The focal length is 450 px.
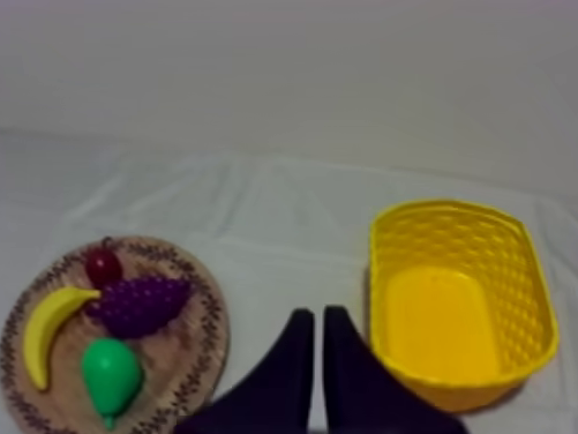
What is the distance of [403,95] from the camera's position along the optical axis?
58.8cm

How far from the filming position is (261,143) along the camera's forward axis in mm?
697

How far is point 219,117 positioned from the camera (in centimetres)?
68.5

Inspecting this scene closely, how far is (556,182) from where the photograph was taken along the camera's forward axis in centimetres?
60.5

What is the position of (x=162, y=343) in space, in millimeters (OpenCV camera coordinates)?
(-145, 141, 478)

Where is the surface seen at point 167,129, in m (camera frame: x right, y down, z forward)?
(-0.204, -0.145, 0.724)

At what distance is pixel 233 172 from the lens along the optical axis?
2.217 feet

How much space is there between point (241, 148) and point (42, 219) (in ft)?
1.13

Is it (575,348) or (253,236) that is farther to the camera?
(253,236)

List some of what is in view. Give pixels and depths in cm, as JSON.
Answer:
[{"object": "basket", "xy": [457, 386], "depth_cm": 32.4}, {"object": "board", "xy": [215, 336], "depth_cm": 47.0}, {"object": "pear", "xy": [110, 373], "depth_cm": 40.2}]

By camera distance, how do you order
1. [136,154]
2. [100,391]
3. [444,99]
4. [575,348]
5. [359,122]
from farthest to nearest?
[136,154] → [359,122] → [444,99] → [575,348] → [100,391]

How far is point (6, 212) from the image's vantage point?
0.65 meters

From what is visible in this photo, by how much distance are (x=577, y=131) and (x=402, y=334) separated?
0.39 m

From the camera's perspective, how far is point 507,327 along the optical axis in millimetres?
441

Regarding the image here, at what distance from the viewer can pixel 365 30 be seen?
540mm

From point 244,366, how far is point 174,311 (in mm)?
101

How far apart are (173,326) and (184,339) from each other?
25 mm

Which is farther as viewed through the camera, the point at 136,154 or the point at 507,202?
the point at 136,154
